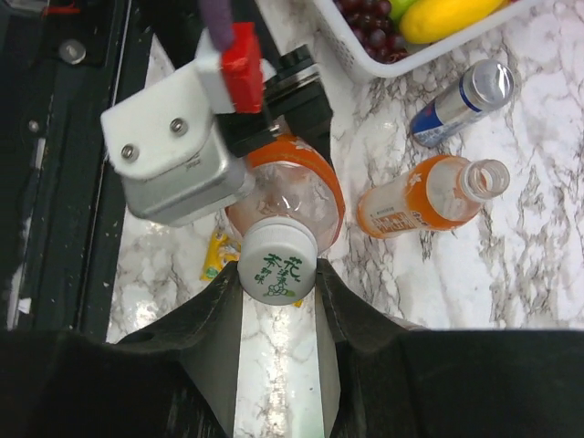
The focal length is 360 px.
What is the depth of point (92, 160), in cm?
42.4
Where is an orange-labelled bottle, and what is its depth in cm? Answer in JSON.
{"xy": [444, 191], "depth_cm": 27.6}
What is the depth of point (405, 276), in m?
0.461
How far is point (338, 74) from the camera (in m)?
0.480
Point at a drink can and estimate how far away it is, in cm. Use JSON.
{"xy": [484, 90], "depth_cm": 35.1}
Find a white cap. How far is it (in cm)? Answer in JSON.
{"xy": [276, 266], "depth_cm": 13.2}
